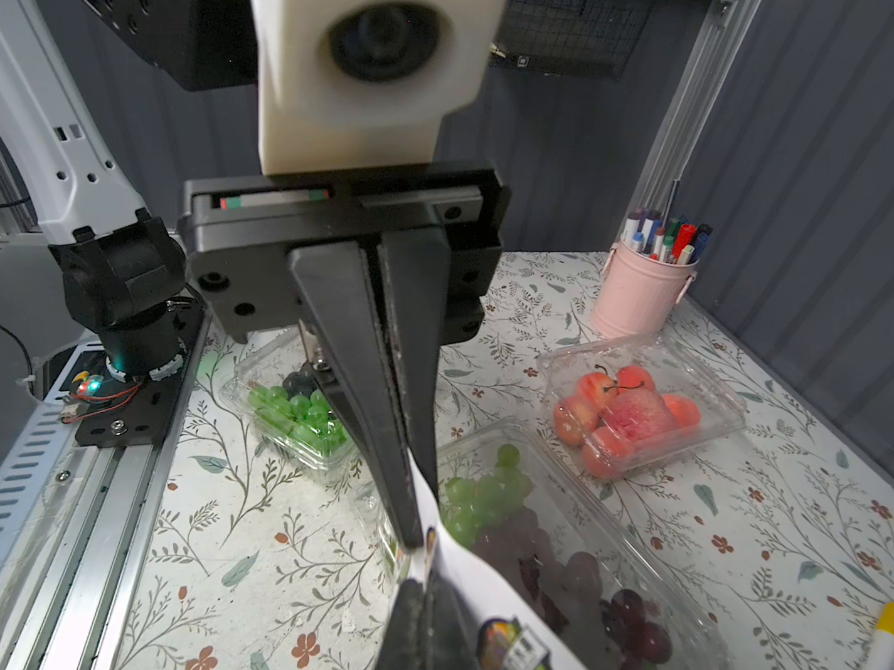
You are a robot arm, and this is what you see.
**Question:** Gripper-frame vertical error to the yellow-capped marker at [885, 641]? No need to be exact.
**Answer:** 0.22 meters down

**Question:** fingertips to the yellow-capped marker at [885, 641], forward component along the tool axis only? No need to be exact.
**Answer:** 0.13 meters

